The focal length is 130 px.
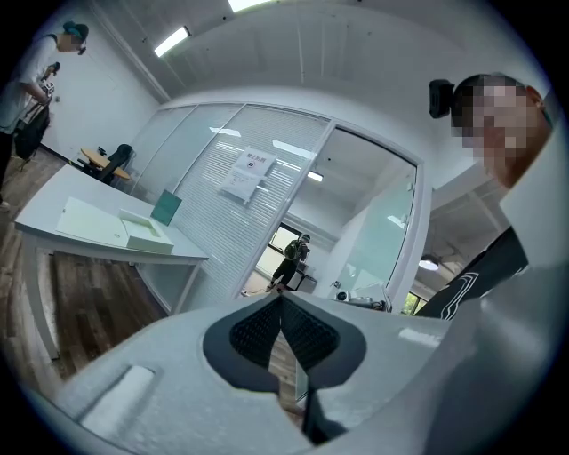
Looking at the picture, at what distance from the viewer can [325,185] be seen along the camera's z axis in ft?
12.785

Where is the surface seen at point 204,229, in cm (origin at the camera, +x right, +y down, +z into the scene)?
(-66.4, 3.1, 104.0)

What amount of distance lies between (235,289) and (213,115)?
2.183m

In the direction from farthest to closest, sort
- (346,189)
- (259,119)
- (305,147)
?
(346,189)
(259,119)
(305,147)

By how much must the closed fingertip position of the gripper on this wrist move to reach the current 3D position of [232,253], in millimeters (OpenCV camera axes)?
(-387, 155, 858)

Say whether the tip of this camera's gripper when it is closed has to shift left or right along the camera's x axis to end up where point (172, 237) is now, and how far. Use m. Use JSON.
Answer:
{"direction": "left", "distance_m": 0.796}

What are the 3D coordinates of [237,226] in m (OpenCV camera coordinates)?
(-0.347, 0.000, 1.007)

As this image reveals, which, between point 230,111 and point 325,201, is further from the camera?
point 325,201

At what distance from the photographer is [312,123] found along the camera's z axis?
3.762 ft

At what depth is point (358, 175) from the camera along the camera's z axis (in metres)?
2.926

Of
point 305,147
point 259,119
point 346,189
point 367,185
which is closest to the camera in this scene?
point 305,147

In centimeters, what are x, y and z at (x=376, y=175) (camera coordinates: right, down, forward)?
(215.5, -116.7, 262.4)

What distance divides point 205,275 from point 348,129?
1856mm

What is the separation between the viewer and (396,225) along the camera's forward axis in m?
1.008

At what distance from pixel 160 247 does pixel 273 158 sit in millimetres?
1020

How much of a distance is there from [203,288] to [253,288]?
9.603 feet

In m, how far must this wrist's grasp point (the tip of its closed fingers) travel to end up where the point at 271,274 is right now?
3.808

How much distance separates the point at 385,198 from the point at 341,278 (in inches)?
46.85

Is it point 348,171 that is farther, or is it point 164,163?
point 348,171

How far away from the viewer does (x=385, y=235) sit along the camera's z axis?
44.80 inches

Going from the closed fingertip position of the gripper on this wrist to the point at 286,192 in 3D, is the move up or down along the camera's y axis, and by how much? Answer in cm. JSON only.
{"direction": "up", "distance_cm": 31.2}

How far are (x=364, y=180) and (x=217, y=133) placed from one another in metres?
3.229

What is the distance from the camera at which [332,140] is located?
2.550 meters

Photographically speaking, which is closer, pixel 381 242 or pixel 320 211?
pixel 381 242

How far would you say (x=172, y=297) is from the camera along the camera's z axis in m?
0.858

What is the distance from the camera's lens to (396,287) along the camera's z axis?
0.725m

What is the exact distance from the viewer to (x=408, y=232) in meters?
0.811
